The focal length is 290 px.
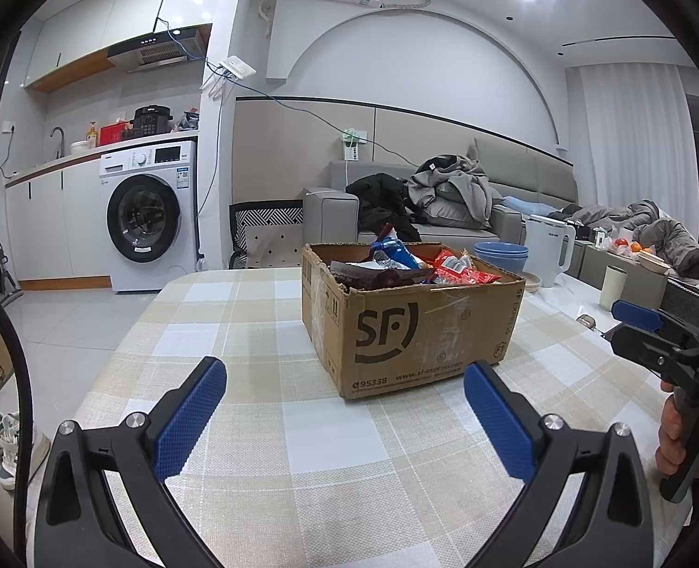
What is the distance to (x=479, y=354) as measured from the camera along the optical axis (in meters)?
0.289

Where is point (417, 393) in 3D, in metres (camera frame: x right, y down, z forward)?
(0.069, 0.111, 0.271)

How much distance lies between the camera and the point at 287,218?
227.0 cm

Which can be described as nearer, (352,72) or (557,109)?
(352,72)

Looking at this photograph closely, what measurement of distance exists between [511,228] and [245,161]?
2.271 metres

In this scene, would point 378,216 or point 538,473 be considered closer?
point 538,473

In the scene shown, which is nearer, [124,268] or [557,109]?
[124,268]

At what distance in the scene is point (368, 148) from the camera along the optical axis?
2299 mm

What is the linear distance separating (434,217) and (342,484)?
213.2cm

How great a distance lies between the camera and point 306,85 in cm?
188.7

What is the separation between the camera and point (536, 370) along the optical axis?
28.5 centimetres

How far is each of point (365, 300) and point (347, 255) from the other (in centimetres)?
15.3

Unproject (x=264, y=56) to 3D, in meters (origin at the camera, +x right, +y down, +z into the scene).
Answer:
(-0.635, -1.718, 1.588)

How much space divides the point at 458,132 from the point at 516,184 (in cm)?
106.9

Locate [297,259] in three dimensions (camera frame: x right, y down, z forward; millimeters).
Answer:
(-432, -205, 2352)

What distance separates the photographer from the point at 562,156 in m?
3.093

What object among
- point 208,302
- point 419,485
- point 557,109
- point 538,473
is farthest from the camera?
point 557,109

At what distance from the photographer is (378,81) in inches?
79.93

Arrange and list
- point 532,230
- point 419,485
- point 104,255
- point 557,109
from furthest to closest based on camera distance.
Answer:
point 557,109
point 104,255
point 532,230
point 419,485

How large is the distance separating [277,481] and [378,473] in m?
0.077

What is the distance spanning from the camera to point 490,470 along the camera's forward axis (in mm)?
173

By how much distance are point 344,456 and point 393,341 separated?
10.7 centimetres

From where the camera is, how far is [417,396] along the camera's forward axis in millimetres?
265
